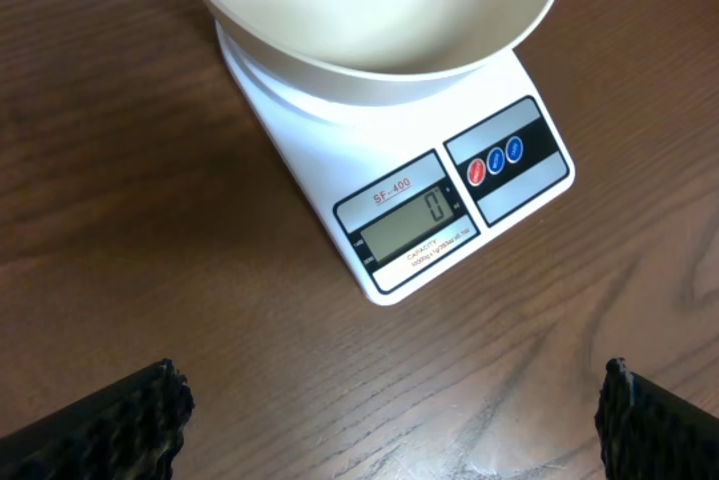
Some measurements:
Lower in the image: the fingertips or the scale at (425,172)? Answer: the fingertips
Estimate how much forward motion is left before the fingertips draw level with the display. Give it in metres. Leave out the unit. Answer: 0.150
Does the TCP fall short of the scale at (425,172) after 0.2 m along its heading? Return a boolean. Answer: false
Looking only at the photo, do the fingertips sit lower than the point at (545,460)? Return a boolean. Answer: false
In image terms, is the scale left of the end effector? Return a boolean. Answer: false
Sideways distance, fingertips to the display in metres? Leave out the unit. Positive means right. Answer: +0.016
